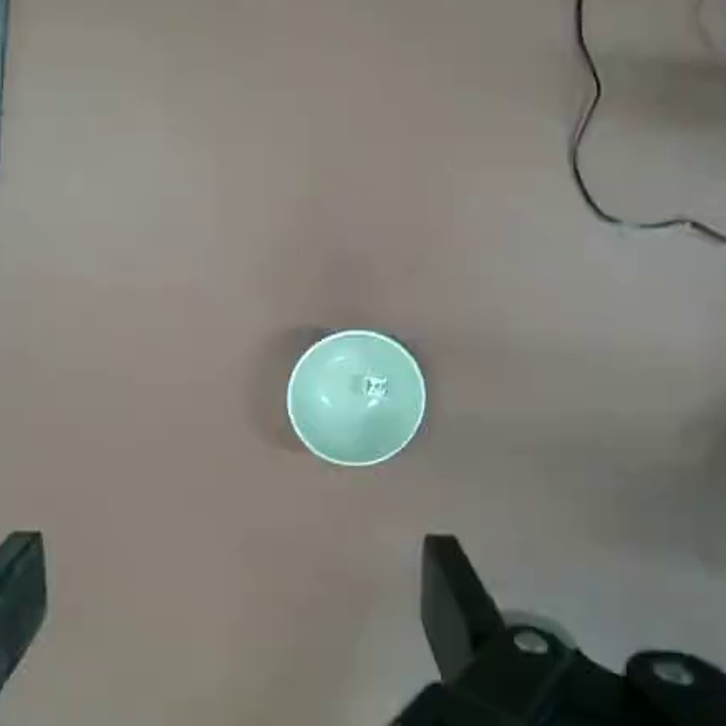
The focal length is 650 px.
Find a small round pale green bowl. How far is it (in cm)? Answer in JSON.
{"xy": [355, 396], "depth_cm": 60.4}
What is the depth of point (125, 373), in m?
0.617
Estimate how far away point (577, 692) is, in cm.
9.1
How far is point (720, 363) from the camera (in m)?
0.607
